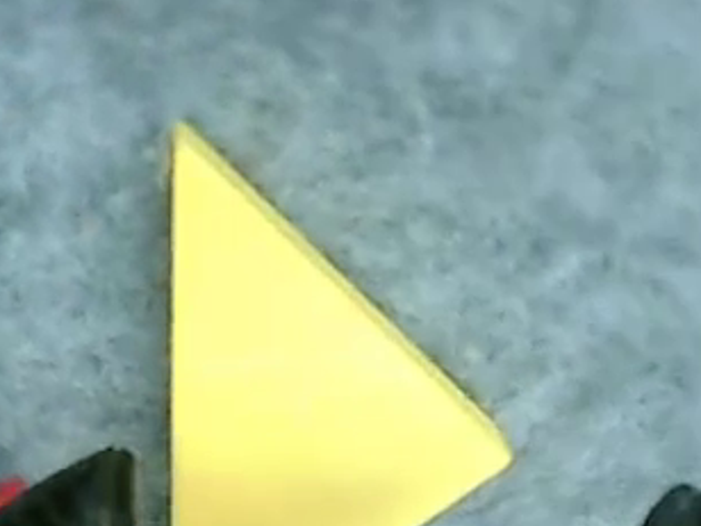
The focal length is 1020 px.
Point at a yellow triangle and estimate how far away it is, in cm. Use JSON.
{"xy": [324, 436], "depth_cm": 14.6}
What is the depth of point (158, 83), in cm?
12.8
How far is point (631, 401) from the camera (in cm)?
15.1
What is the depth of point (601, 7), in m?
0.121
